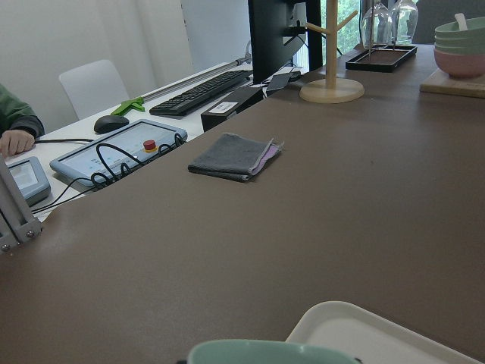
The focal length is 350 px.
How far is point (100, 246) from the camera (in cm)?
45.7
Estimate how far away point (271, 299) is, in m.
0.351
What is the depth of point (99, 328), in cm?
34.7
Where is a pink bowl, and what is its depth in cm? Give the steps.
Location: (464, 66)
Endpoints: (457, 76), (460, 54)
Apparent size = √((460 − 457)² + (76 − 54)²) = 22 px
Actual size ≈ 4.8 cm
Distance = focal length × actual size / apparent size = 350 × 4.8 / 22 = 76.4 cm
